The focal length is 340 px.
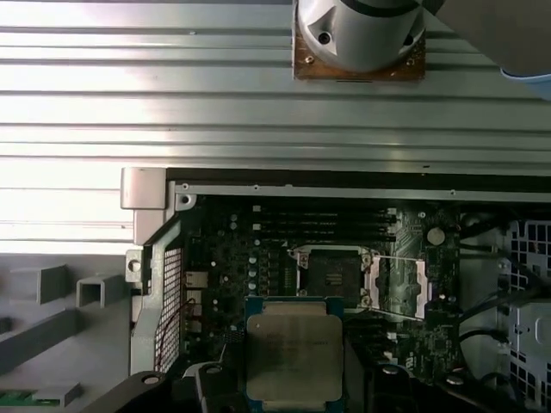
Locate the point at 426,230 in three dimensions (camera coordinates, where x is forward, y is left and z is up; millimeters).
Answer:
(385, -173, -23)

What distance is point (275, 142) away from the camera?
41.4 centimetres

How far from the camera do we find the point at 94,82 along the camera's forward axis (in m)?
0.417

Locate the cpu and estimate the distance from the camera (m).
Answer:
(294, 345), 0.150 m

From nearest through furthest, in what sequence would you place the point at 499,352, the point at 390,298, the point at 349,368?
the point at 349,368 → the point at 390,298 → the point at 499,352

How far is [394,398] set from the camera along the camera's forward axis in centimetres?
9.5

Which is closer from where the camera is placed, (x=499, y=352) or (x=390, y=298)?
(x=390, y=298)

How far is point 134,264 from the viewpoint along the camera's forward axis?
0.258 m

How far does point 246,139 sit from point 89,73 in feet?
0.697

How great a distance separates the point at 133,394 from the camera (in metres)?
0.093

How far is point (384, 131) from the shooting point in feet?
1.357

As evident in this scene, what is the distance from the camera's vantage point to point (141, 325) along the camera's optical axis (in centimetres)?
24.1

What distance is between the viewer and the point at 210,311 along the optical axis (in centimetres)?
37.8

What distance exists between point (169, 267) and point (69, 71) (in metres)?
0.299

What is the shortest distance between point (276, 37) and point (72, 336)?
43.6 cm

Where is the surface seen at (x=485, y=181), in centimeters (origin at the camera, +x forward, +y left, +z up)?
(23.6, -14.7, 2.0)

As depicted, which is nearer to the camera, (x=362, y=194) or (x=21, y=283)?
(x=362, y=194)

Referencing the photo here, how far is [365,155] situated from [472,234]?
154 millimetres
